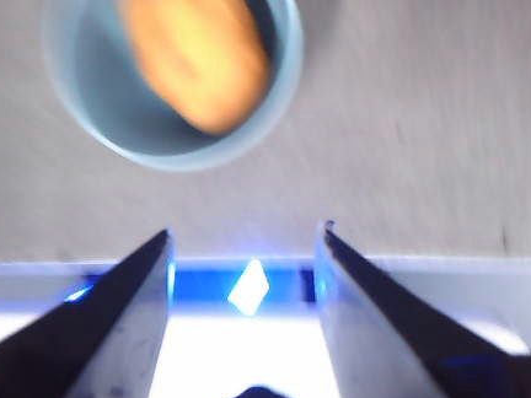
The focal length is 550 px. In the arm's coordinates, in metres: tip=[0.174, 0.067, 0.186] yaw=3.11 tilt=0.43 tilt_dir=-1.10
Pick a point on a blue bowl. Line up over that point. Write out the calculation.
Blue bowl: pixel (102, 91)
Spot straight below the gripper: (318, 184)
Offset right in the image ≈ -0.108 m
Offset up in the image ≈ 0.049 m
Image right, in the arm's axes = (cos(yaw), sin(yaw)) = (cos(3.11), sin(3.11)) = (-1.000, 0.032)
Image up, in the arm's axes = (-sin(yaw), cos(yaw)) = (-0.032, -1.000)
Move = offset right × image right + offset up × image up = -0.108 × (-1.000, 0.032) + 0.049 × (-0.032, -1.000) = (0.106, -0.052) m
New position = tip + move = (0.174, 0.067) + (0.106, -0.052) = (0.280, 0.015) m
Distance to move = √(0.106² + (-0.052)²) = 0.118 m
Lined up before the move (within 0.02 m)? 0.118 ≥ 0.02, so no
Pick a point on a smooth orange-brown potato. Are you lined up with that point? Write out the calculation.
Smooth orange-brown potato: pixel (198, 50)
Spot straight below the gripper: (318, 184)
Offset right in the image ≈ -0.050 m
Offset up in the image ≈ 0.065 m
Image right, in the arm's axes = (cos(yaw), sin(yaw)) = (cos(3.11), sin(3.11)) = (-1.000, 0.032)
Image up, in the arm's axes = (-sin(yaw), cos(yaw)) = (-0.032, -1.000)
Move = offset right × image right + offset up × image up = -0.050 × (-1.000, 0.032) + 0.065 × (-0.032, -1.000) = (0.048, -0.067) m
New position = tip + move = (0.174, 0.067) + (0.048, -0.067) = (0.222, 0.000) m
Distance to move = √(0.048² + (-0.067)²) = 0.082 m
Lined up (within 0.02 m)? 0.082 ≥ 0.02, so no
